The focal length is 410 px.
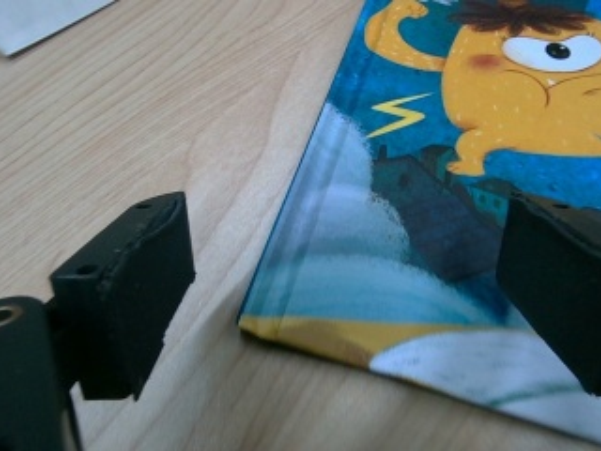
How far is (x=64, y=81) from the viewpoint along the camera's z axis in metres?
0.15

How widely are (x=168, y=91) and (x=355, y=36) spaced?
75 mm

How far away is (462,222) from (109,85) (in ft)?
0.44

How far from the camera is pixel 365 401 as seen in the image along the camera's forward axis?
0.327 ft

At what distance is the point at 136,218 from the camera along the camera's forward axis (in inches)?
2.99

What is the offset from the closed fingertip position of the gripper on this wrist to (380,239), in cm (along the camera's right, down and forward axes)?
(0.8, 0.2, 0.8)

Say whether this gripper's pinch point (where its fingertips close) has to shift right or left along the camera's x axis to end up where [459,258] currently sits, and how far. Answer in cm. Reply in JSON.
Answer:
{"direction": "right", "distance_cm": 3.0}

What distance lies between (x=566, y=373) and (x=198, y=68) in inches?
6.05

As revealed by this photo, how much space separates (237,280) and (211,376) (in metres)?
0.03

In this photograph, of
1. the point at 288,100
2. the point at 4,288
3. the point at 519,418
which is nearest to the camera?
the point at 519,418

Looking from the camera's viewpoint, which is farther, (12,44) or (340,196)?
(12,44)

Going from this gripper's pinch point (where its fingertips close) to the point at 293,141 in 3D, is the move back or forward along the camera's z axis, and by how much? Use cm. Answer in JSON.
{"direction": "forward", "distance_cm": 2.6}

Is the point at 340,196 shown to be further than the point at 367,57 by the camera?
No

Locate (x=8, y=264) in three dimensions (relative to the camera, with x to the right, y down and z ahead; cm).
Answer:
(-8.5, 1.1, 12.2)

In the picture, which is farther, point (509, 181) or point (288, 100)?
point (288, 100)

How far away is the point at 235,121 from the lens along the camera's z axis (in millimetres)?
143

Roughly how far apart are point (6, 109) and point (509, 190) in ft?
0.57

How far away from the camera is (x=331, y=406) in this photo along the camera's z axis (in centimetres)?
9.9

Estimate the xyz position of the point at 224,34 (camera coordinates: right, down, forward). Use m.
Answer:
(-0.030, -0.076, 0.163)

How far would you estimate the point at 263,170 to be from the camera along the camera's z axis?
0.13m

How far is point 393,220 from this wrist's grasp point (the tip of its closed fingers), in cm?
1.7

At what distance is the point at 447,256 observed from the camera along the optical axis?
0.12 meters

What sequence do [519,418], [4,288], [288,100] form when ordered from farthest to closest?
1. [288,100]
2. [4,288]
3. [519,418]

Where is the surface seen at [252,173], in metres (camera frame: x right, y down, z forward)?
(-0.015, -0.017, 0.132)

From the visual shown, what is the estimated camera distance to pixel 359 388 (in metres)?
0.10

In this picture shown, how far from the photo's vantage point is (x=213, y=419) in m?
0.10
